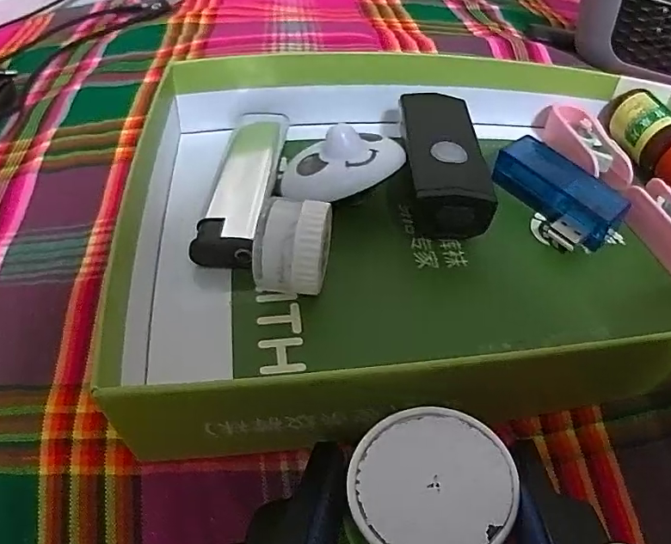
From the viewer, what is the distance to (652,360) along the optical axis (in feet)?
0.389

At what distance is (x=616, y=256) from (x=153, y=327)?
161 millimetres

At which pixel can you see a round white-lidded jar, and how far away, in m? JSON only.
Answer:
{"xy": [433, 490], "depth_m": 0.092}

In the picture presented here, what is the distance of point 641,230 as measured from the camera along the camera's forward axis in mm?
183

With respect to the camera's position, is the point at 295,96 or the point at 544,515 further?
the point at 295,96

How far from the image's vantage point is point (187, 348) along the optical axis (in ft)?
0.473

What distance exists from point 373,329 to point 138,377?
0.221 feet

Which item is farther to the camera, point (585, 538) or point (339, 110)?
point (339, 110)

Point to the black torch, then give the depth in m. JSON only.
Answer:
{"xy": [446, 164], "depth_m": 0.171}

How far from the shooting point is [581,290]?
165 mm

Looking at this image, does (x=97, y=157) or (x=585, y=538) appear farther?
(x=97, y=157)

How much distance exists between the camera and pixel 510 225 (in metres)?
0.184

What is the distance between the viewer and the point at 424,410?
10.3cm

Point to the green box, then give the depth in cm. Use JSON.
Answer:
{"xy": [335, 415], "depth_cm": 11.3}

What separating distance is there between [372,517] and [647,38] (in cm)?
31.0

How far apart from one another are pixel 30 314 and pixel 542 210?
0.184 meters

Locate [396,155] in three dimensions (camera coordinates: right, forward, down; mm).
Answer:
(20, 174, -39)

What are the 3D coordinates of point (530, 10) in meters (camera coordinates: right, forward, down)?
(0.148, 0.371, -0.216)

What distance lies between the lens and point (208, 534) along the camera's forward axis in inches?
4.42

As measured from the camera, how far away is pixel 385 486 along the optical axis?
93 mm
